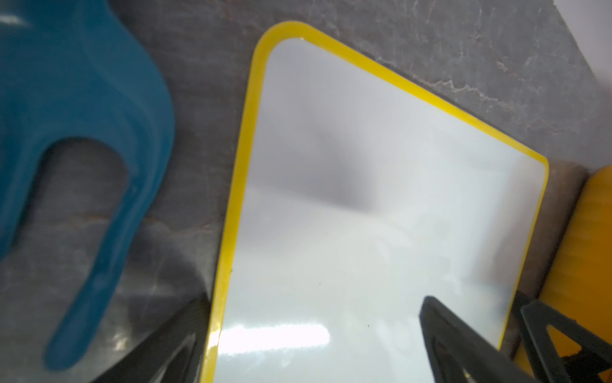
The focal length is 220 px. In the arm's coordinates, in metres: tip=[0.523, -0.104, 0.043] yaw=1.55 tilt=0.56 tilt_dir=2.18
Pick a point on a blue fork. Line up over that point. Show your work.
Blue fork: pixel (83, 133)
Spot straight below the gripper: (292, 286)
Offset right in the image ≈ -0.071 m
Offset up in the image ≈ 0.071 m
Image right, in the arm's axes = (cos(yaw), sin(yaw)) = (cos(1.55), sin(1.55)) = (0.021, 1.000)
Image up, in the arm's axes = (-sin(yaw), cos(yaw)) = (-1.000, 0.021)
Move = offset right × image right + offset up × image up = -0.071 × (0.021, 1.000) + 0.071 × (-1.000, 0.021) = (-0.072, -0.070) m
New position = tip + move = (0.523, -0.104) + (-0.072, -0.070) = (0.451, -0.174) m
Length of the move = √((-0.072)² + (-0.070)²) = 0.100 m
Lined up before the move (within 0.02 m)? 0.100 ≥ 0.02, so no
